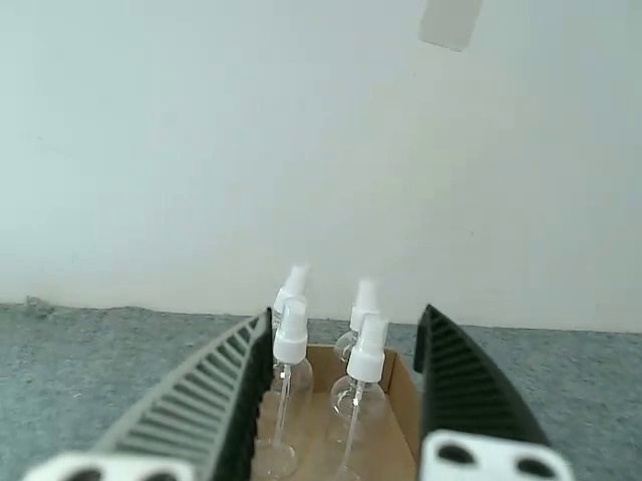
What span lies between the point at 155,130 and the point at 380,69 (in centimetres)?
23.8

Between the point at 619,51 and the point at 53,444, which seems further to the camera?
the point at 619,51

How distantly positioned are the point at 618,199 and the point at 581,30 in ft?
0.68

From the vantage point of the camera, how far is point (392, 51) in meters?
0.45

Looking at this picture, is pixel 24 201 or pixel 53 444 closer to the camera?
pixel 53 444

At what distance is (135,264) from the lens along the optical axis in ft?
1.73

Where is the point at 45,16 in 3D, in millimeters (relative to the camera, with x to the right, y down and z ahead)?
(-249, -208, 409)

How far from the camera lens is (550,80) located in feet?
1.54

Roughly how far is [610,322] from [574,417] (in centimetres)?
27.6

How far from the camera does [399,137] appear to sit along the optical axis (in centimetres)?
48.8

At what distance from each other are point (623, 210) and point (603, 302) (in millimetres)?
130

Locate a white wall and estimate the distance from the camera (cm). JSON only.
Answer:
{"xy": [301, 120], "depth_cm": 47.2}

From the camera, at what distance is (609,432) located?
0.39 metres

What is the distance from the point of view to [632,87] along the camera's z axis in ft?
1.58

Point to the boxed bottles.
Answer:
(291, 341)

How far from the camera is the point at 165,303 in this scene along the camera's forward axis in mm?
539

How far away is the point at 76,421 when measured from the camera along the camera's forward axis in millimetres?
354

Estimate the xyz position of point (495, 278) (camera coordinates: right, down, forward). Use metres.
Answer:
(0.221, 0.041, 0.572)
